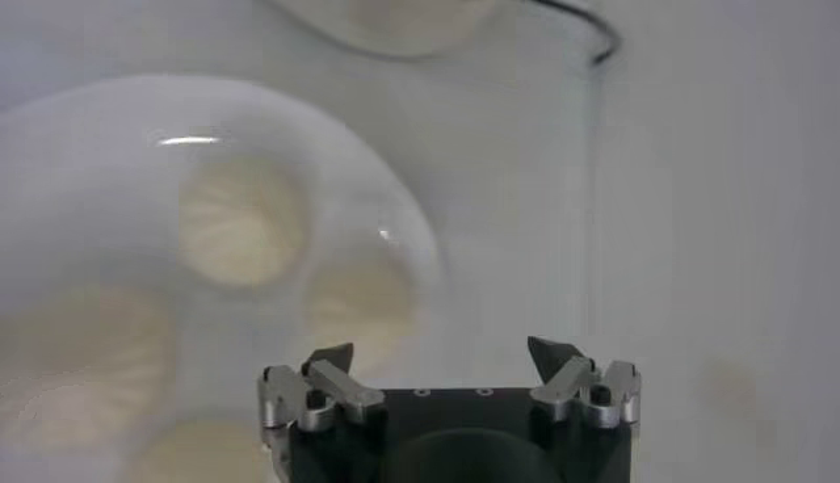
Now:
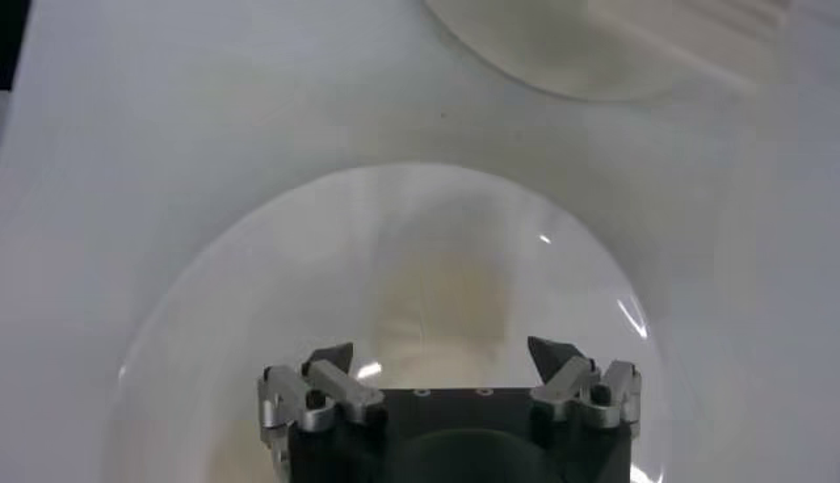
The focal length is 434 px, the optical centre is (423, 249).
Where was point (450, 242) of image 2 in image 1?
[253, 154]
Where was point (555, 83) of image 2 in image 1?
[346, 37]
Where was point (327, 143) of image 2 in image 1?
[127, 59]
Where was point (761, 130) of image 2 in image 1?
[511, 98]
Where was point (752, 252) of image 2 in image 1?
[509, 188]
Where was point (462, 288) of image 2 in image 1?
[266, 197]
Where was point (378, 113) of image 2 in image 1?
[181, 39]
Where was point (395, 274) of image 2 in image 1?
[200, 181]
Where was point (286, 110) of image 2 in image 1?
[80, 21]
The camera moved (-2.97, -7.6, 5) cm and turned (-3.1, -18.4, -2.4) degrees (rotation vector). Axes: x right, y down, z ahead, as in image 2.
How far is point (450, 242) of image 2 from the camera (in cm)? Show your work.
Same point in image 1: (253, 154)
Lens distortion: small
Without the rotation = (253, 154) rotated by (3.1, 18.4, 2.4) degrees = (403, 132)
Parallax in y = 132 - 242 = -110 px
Pixels from centre = 132 - 249 = -117 px
Depth = (focal length * move down - pixels from centre * move ahead) / parallax = (434 * (-7.6) - (-117) * 5) / (-110) = (-3298.4 - (-585)) / (-110) = -2713.4 / (-110) = 24.7 cm
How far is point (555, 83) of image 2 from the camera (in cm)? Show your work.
Same point in image 1: (346, 37)
Lens distortion: small
Without the rotation = (346, 37) rotated by (3.1, 18.4, 2.4) degrees = (496, 7)
Parallax in y = 7 - 83 = -76 px
Pixels from centre = 7 - 249 = -242 px
Depth = (focal length * move down - pixels from centre * move ahead) / parallax = (434 * (-7.6) - (-242) * 5) / (-76) = (-3298.4 - (-1210)) / (-76) = -2088.4 / (-76) = 27.5 cm
